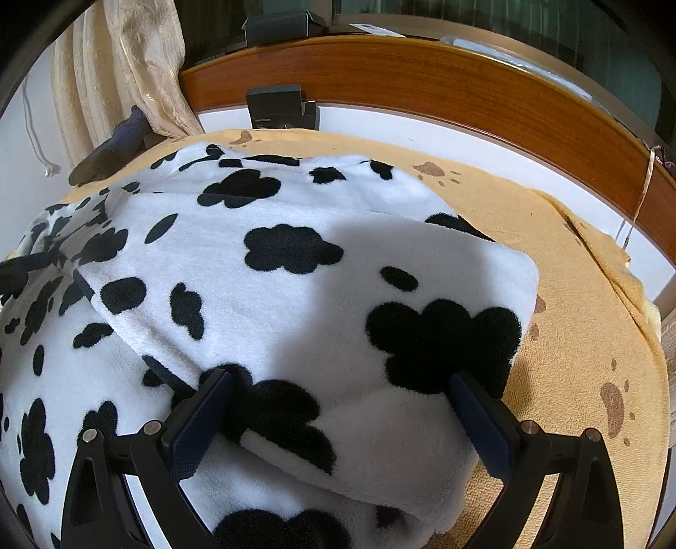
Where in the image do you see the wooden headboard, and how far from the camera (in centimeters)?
(464,88), 21.8 centimeters

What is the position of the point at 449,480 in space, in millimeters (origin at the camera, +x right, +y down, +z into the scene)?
(40, 68, 73)

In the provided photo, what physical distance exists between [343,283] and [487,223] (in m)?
0.170

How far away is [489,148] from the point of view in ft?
0.871

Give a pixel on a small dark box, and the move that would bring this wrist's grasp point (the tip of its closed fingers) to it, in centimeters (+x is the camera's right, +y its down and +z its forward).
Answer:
(280, 107), offset (-9.6, -33.4, 19.4)

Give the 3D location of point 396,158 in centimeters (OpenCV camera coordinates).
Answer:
(6.9, -17.1, 28.6)

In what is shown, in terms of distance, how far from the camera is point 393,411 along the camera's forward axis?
91 mm

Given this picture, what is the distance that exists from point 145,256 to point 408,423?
0.185 m

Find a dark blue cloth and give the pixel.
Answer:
(113, 148)

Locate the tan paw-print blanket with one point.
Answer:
(570,295)

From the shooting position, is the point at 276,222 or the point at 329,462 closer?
the point at 329,462

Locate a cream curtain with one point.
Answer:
(123,68)

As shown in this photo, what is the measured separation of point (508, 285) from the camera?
0.402 ft

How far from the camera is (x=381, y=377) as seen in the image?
0.326ft

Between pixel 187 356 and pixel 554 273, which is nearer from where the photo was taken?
pixel 187 356

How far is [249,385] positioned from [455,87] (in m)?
0.369

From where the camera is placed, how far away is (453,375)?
0.094m

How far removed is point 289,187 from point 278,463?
0.652ft

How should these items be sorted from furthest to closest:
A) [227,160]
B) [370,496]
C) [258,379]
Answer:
[227,160] → [258,379] → [370,496]

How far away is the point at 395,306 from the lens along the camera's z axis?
0.118 metres

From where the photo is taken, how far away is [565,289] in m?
0.162

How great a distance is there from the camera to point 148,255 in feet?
0.470
